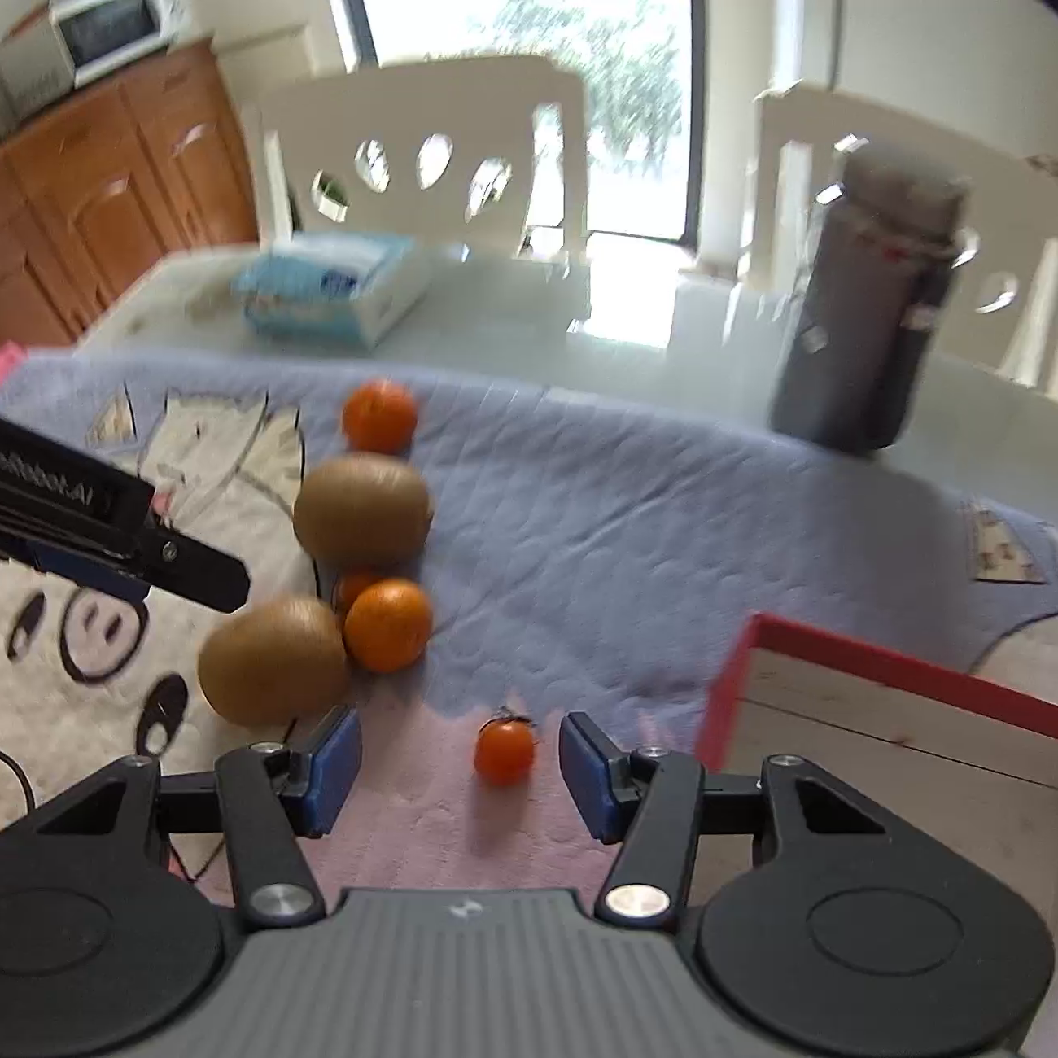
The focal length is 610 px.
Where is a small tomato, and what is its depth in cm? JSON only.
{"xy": [504, 752], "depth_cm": 22.5}
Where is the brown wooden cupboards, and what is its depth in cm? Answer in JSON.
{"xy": [79, 203], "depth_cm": 101.9}
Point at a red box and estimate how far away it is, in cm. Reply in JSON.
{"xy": [907, 732], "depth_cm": 19.7}
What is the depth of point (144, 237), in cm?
124.8
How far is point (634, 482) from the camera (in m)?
0.293
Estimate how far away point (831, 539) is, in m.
0.258
